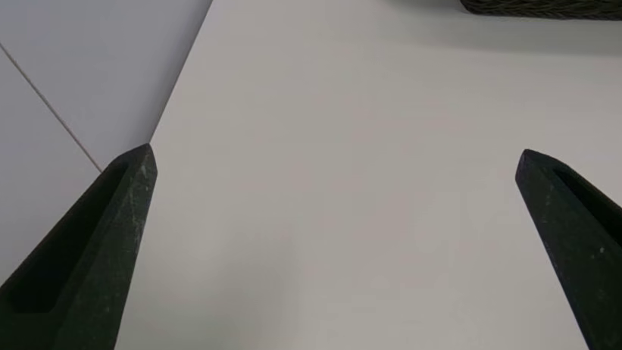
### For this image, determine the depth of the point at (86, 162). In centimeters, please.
35 centimeters.

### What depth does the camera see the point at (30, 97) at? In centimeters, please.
29 centimeters.

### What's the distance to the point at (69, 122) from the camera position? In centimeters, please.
33 centimeters.

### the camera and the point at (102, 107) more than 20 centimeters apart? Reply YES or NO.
YES.

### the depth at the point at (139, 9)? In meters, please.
0.40 meters.

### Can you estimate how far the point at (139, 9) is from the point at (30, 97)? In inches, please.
6 inches.

